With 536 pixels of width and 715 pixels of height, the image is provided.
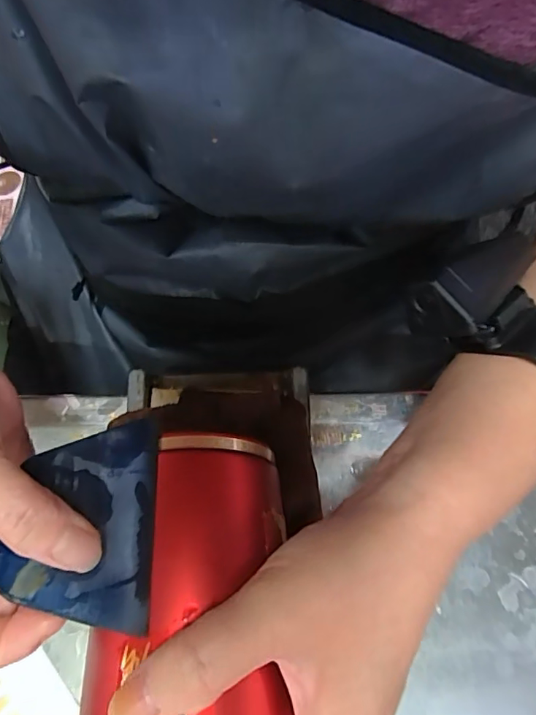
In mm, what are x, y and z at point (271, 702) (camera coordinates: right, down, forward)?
(1, 118, 167)

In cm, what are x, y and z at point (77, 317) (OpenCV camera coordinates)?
(-14.6, -3.1, 37.7)

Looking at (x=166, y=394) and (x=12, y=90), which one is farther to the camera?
(x=166, y=394)

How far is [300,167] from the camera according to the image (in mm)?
215

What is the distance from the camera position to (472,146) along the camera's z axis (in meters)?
0.211

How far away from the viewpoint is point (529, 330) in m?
0.223

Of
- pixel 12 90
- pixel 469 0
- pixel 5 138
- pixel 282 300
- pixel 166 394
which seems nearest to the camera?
pixel 469 0

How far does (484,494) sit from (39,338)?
1.123 feet

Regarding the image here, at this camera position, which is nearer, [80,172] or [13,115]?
[13,115]

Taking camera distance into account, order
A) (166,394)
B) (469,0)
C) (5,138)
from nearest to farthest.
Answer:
1. (469,0)
2. (5,138)
3. (166,394)

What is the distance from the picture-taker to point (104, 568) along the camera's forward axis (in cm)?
17.7

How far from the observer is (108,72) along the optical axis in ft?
0.577

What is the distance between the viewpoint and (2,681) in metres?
0.273

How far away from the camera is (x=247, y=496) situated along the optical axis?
0.693ft

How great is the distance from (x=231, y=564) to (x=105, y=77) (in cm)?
18.9

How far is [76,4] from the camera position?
0.546 ft

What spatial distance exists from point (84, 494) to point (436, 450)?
139 mm

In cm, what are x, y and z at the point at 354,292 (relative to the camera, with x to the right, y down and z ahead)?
(6.3, -4.7, 36.2)

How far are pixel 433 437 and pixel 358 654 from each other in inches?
3.40

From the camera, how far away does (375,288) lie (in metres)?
0.366

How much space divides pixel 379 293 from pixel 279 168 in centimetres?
17.7

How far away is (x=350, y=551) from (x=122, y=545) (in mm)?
83
